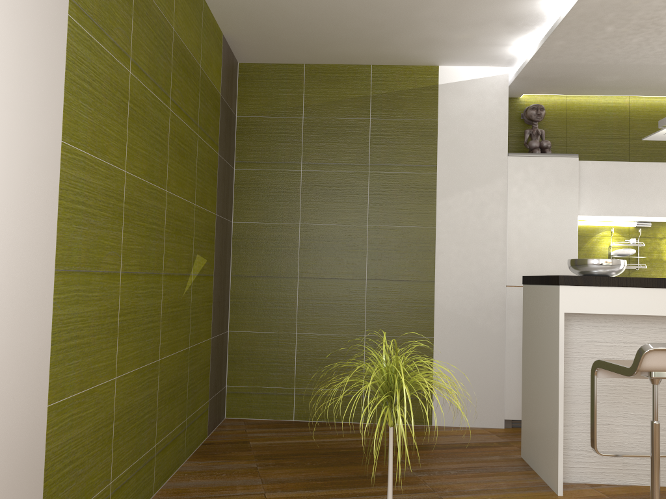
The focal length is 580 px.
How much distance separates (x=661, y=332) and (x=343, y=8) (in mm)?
2648

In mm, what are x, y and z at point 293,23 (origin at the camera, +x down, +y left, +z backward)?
(-1487, 262, -3784)

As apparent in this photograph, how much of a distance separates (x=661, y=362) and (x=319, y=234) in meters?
2.58

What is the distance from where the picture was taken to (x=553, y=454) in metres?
3.05

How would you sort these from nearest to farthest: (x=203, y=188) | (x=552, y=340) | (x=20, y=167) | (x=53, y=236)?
1. (x=20, y=167)
2. (x=53, y=236)
3. (x=552, y=340)
4. (x=203, y=188)

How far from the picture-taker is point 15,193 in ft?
5.26

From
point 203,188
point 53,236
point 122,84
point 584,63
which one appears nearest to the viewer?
point 53,236

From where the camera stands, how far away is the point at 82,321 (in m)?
2.02

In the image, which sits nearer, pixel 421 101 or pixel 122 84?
pixel 122 84

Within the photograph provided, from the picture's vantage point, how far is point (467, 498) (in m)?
2.90

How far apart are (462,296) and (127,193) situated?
2761 millimetres

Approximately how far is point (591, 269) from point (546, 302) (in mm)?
315

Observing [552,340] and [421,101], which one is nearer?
[552,340]

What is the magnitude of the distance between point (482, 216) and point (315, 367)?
171 cm

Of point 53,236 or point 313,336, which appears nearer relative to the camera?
point 53,236

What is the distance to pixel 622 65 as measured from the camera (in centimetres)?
413

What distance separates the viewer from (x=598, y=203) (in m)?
4.50

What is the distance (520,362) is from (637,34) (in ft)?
7.77

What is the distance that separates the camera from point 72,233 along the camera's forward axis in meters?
1.93

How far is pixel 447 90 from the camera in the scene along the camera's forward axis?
445cm

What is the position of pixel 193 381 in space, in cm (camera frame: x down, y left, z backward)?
(80, 84, -347)

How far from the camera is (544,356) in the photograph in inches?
127

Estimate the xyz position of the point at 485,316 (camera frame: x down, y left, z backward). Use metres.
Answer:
(0.50, -1.15, -4.35)
